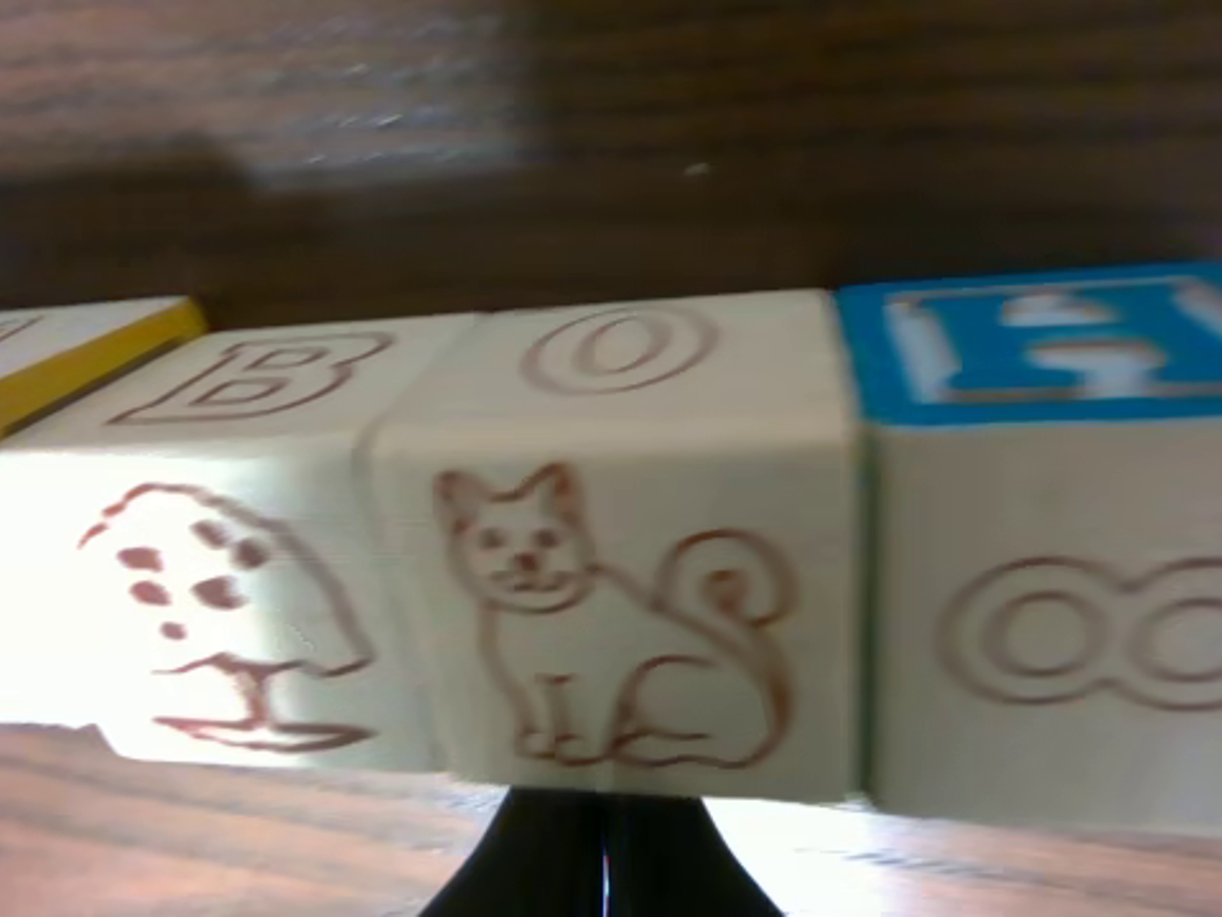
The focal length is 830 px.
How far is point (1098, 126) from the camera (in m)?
0.062
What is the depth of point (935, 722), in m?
0.051
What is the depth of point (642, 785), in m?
0.057
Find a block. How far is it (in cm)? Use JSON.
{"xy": [614, 449], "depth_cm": 4.7}
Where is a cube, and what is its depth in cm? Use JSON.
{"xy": [207, 625], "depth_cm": 5.9}
